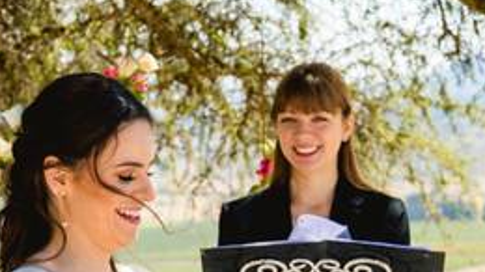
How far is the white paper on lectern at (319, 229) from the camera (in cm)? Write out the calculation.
Opposite edges: (287, 238), (350, 236)
Real size ≈ 17.4 cm
Size in pixels = √((350 − 287)² + (238 − 236)²) = 63 px
Focal length ≈ 1510 px
Distance = focal length × real size / size in pixels = 1510 × 17.4 / 63 = 417.0 cm
